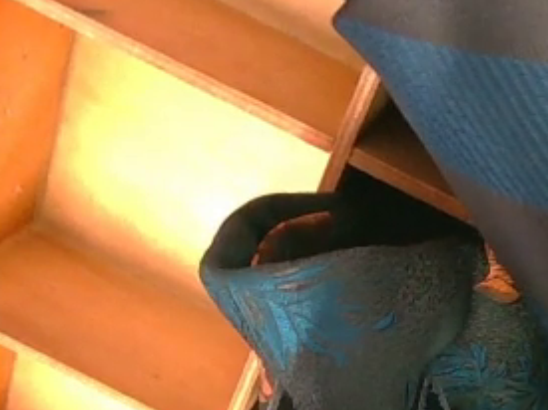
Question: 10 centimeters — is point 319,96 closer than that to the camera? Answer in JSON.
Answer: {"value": false}

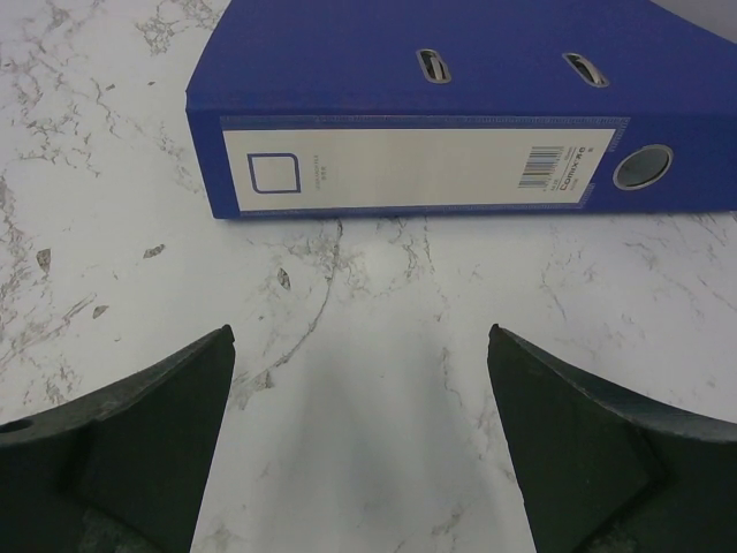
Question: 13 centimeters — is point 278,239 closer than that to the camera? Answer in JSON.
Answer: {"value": false}

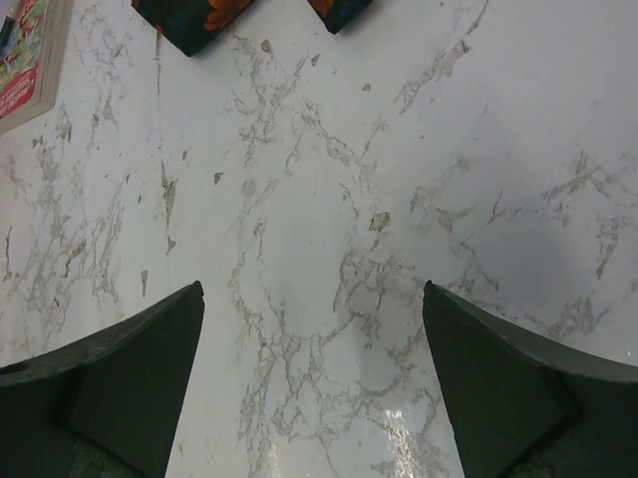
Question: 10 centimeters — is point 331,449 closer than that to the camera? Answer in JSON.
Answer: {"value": false}

